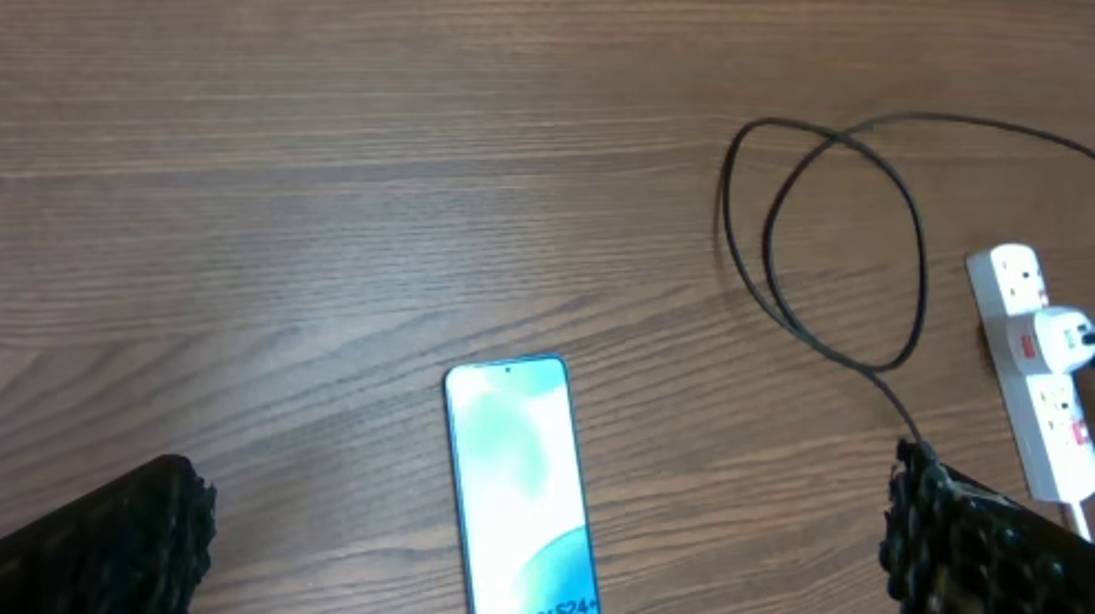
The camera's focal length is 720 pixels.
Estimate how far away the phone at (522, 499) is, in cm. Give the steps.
Actual size ≈ 7.2 cm
Edge pixels: (460, 507), (581, 492)
Apparent size = √((581 − 460)² + (507 − 492)²) = 122 px
Depth = focal length × actual size / apparent size = 720 × 7.2 / 122 = 42.5 cm
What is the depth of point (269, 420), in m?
0.382
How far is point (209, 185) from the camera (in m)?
0.399
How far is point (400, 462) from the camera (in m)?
0.402
